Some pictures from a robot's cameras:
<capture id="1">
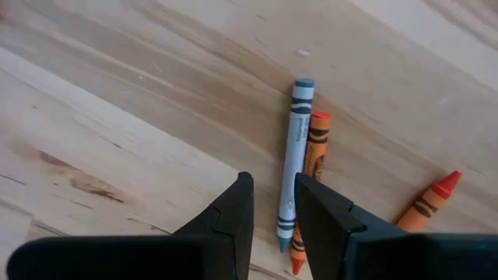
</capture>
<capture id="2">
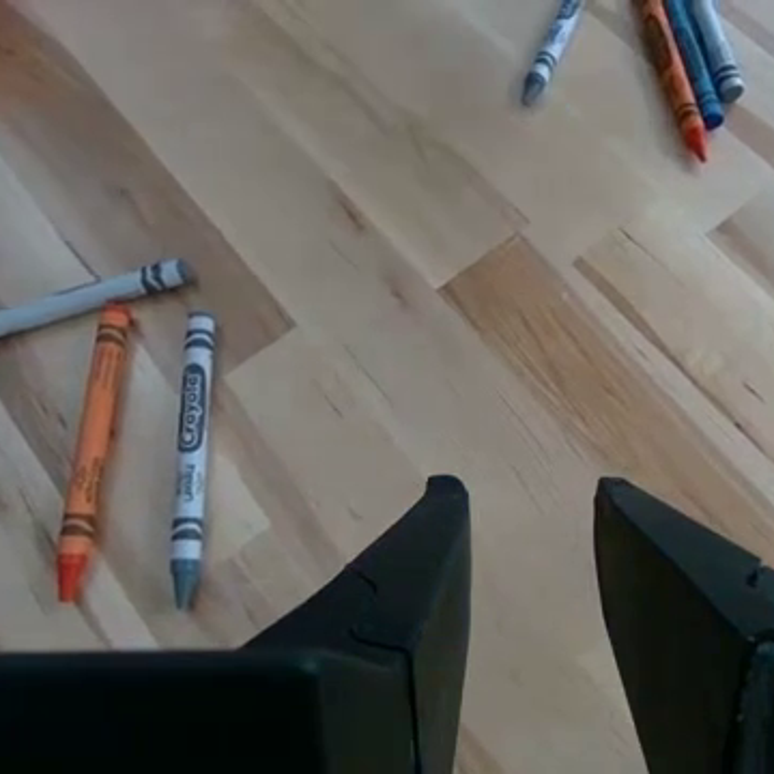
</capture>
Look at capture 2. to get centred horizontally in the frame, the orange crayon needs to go right.
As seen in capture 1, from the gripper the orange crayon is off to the right.
